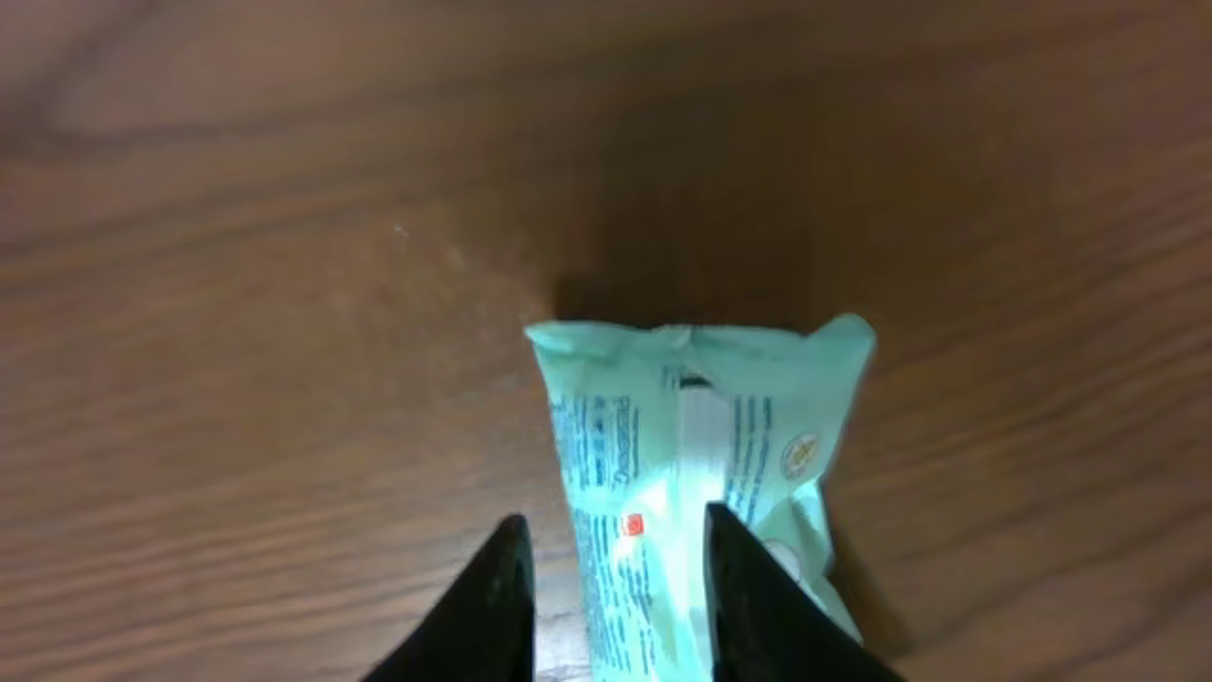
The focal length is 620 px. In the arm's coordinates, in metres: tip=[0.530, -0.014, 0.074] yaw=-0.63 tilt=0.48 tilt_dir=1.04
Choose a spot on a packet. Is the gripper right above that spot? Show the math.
Packet: at (690, 457)
Where the gripper would land: (611, 499)
Gap right in the picture ≈ 0.018 m
Gap up in the picture ≈ 0.009 m
Picture right, in the arm's axes = (cos(yaw), sin(yaw)) = (cos(-0.63), sin(-0.63)) = (0.808, -0.589)
Picture up, in the arm's axes = (-sin(yaw), cos(yaw)) = (0.589, 0.808)
Move = gap right * picture right + gap up * picture up = 0.018 * (0.808, -0.589) + 0.009 * (0.589, 0.808) = (0.020, -0.003) m
Target = tip + move = (0.530, -0.014) + (0.020, -0.003) = (0.550, -0.017) m
Distance to move = sqrt(0.020^2 + (-0.003)^2) = 0.02022 m
Lined up (within 0.02 m)? 0.02022 >= 0.02, so no
